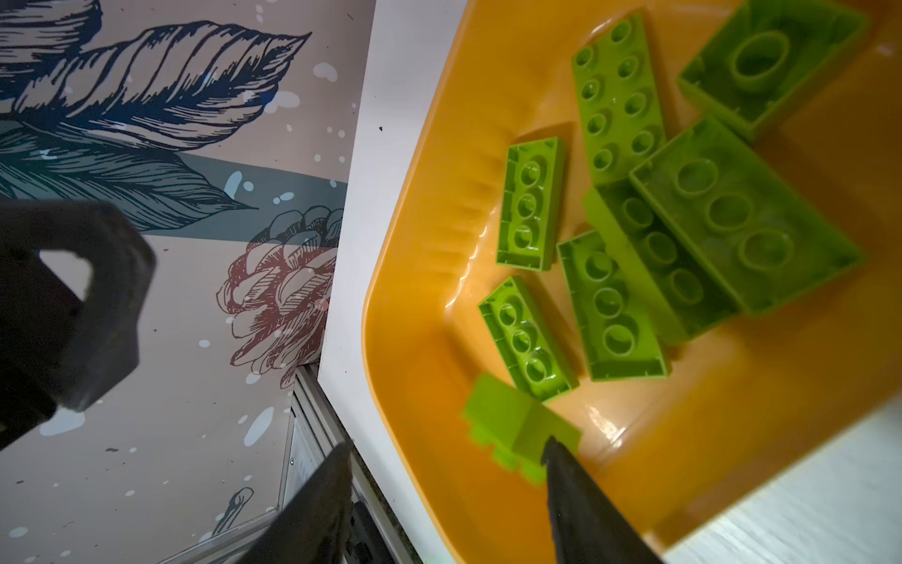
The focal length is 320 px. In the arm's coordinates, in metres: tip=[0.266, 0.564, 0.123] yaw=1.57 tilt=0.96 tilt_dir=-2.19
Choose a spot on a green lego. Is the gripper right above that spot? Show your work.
Green lego: at (759, 239)
Spot straight below the gripper: (502, 430)
Error right in the image ≈ 0.062 m
Error up in the image ≈ 0.061 m
Image right, in the arm's axes = (cos(yaw), sin(yaw)) = (cos(1.57), sin(1.57)) = (0.001, 1.000)
Image up, in the arm's axes = (-sin(yaw), cos(yaw)) = (-1.000, 0.001)
Move = error right × image right + error up × image up = 0.062 × (0.001, 1.000) + 0.061 × (-1.000, 0.001) = (-0.061, 0.062) m
New position = tip + move = (0.266, 0.564) + (-0.061, 0.062) = (0.205, 0.626) m
Length of the move = √((-0.061)² + 0.062²) = 0.087 m
Lined up (within 0.02 m)? 0.087 ≥ 0.02, so no
